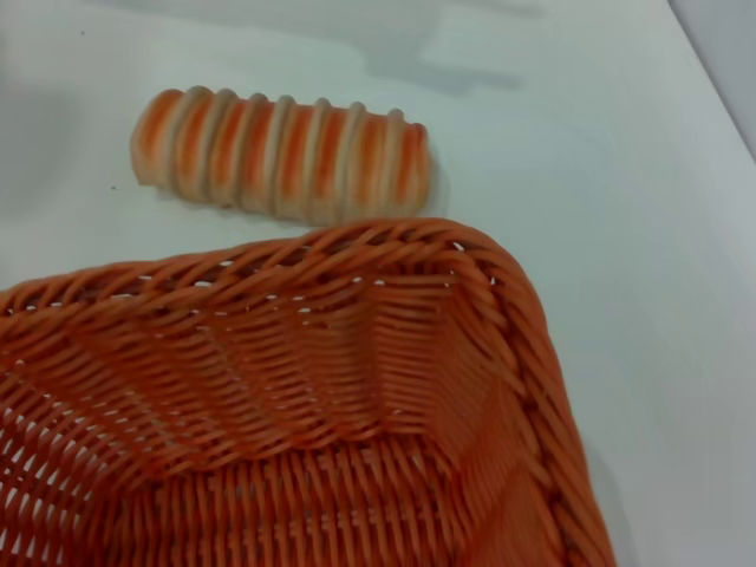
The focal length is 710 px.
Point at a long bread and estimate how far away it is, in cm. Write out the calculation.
Position in the image: (281, 152)
Edge pixels: (131, 143), (431, 174)
Size in the image = √((431 − 131)² + (174 − 143)²) = 302 px
Real size ≈ 13.6 cm
Depth = focal length × real size / size in the image = 710 × 13.6 / 302 = 32.0 cm
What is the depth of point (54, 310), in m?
0.204
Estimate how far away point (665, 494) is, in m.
0.278
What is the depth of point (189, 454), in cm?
26.6
